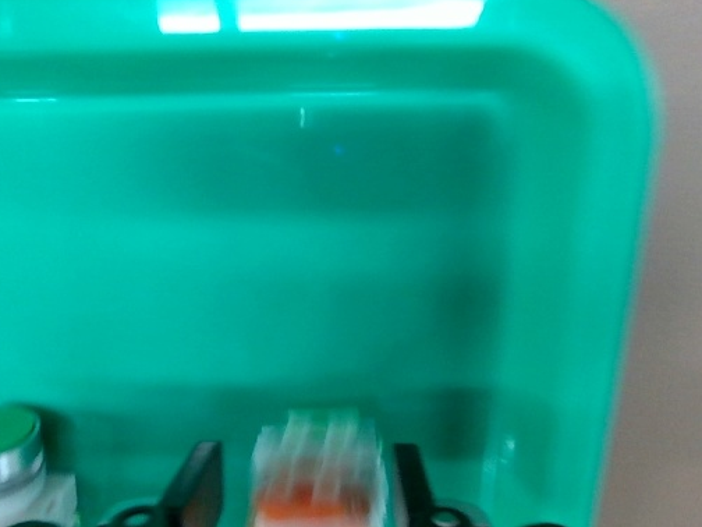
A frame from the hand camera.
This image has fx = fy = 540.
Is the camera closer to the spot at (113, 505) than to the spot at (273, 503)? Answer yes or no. no
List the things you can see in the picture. A green plastic tray, a blurry clear and orange item, a whitish object with a round green top, and black gripper fingers are in view.
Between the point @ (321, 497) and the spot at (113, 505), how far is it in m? 0.111 m
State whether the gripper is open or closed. It is open.
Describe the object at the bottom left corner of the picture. It is a whitish object with a silvery band and a round green top, partly cut off by the edge.
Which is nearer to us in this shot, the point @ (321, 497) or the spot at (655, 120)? the point @ (321, 497)
